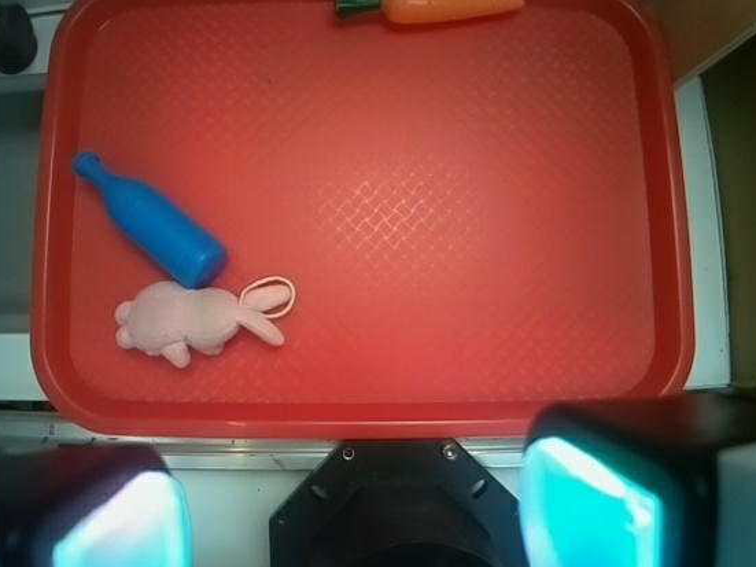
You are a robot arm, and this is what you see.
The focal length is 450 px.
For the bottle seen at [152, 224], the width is 1.3in.
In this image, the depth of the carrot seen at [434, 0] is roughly 11.1in.
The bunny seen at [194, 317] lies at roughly 9.8in from the camera.
